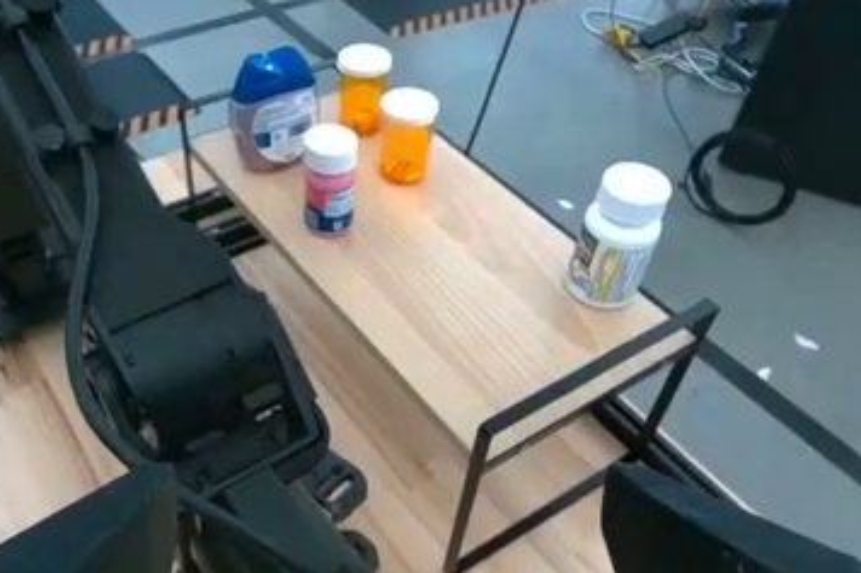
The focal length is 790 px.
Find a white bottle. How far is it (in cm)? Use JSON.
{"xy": [625, 218], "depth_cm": 50.8}
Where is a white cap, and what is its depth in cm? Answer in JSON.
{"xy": [361, 59], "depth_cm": 67.2}
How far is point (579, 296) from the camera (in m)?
0.564
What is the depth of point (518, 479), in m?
0.643
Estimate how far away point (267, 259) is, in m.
0.813
